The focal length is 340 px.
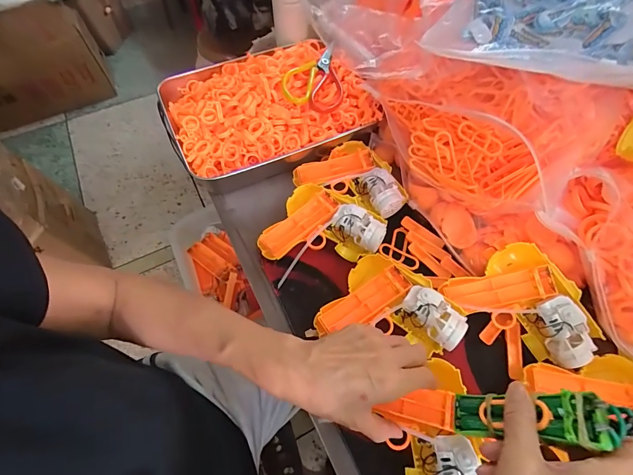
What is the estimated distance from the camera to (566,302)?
35.2 cm

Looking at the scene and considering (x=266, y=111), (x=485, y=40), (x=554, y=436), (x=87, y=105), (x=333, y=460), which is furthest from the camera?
(x=87, y=105)

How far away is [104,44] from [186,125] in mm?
1864

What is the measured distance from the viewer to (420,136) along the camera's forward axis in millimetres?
409

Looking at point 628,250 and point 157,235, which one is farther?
point 157,235

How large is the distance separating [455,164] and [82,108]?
1.854 metres

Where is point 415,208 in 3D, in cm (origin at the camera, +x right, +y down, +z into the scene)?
(13.3, -3.9, 45.4)

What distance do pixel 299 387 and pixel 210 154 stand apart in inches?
13.23

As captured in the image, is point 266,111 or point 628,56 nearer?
point 628,56

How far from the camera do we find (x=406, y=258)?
435 mm

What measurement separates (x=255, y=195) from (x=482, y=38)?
13.75 inches

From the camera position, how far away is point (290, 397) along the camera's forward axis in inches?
10.92

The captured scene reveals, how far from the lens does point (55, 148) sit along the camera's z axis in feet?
4.880

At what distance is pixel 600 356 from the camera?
35.3 cm

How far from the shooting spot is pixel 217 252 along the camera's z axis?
27.44 inches

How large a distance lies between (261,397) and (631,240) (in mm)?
473

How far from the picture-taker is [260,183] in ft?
1.656

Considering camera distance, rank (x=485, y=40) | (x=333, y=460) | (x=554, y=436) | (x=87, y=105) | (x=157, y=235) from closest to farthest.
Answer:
1. (x=554, y=436)
2. (x=333, y=460)
3. (x=485, y=40)
4. (x=157, y=235)
5. (x=87, y=105)

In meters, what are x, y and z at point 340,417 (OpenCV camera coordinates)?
(0.020, 0.149, 0.279)

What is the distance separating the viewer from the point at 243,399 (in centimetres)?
44.7

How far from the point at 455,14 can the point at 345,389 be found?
42.0cm

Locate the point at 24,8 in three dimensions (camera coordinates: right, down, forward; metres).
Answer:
(-1.124, -0.880, 1.292)

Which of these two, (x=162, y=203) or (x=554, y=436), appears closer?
(x=554, y=436)
